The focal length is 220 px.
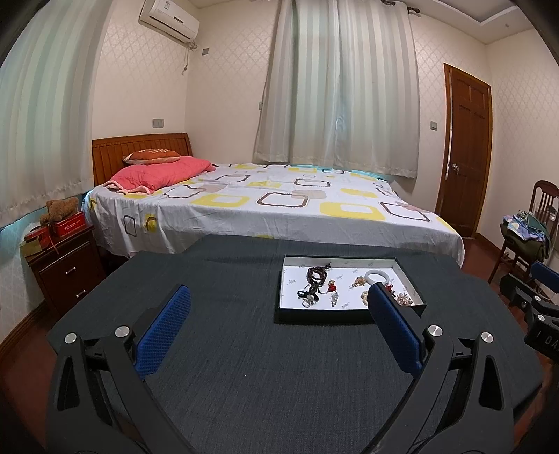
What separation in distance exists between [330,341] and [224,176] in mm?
1417

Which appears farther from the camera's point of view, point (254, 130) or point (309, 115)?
point (254, 130)

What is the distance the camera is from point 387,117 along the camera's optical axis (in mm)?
1690

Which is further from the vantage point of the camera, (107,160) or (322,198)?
(107,160)

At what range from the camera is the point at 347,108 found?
1.74m

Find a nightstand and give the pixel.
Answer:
(66, 269)

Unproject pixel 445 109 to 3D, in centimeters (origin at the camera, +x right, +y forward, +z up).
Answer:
(179.8, 155.2, 125.7)

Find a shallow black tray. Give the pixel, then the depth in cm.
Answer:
(349, 316), 37.8 cm

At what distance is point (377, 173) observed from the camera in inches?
74.40

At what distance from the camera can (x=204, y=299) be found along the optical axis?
0.43m

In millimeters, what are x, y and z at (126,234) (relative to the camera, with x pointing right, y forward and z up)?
(-796, 914, -45)

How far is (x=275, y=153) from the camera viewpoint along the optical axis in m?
2.05

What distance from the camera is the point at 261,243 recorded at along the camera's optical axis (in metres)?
0.72

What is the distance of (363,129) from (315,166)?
0.60 m

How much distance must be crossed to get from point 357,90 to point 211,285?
2.04 m

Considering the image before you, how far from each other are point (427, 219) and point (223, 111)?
6.953ft

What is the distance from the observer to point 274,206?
0.88m

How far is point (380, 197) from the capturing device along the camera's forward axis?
1097 mm

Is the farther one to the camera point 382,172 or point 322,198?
point 382,172
